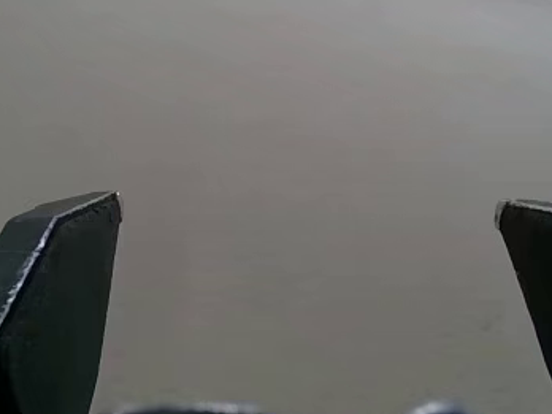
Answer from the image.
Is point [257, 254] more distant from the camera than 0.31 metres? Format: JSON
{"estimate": false}
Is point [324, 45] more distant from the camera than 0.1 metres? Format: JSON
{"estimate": true}
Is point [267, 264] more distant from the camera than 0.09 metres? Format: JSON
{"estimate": true}
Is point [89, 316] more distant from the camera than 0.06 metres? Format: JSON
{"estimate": true}
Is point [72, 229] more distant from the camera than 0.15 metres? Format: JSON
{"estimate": false}
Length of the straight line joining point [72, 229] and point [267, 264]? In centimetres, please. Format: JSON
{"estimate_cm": 9.1}
